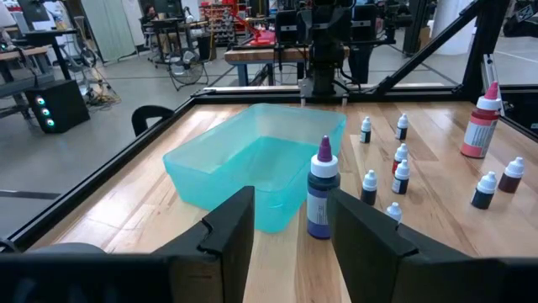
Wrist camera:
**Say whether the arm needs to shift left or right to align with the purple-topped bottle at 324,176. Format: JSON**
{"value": "right"}

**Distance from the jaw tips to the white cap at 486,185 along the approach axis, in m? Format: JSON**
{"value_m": 0.199}

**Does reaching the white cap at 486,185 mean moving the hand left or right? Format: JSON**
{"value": "right"}

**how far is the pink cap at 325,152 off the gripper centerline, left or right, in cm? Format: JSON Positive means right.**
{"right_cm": 4.3}

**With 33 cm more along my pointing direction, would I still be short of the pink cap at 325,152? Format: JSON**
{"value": false}

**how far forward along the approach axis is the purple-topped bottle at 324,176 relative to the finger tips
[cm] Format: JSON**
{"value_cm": 14.7}

